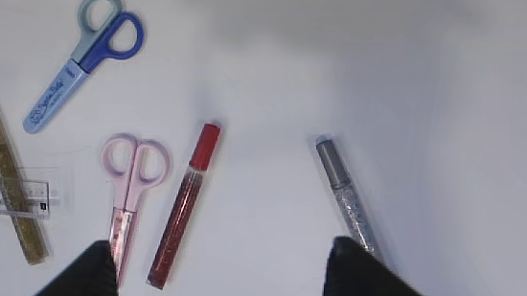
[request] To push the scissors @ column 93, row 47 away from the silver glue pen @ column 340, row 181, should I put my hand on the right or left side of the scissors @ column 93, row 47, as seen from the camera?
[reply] right
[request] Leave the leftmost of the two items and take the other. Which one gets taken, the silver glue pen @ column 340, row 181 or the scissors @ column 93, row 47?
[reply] the silver glue pen
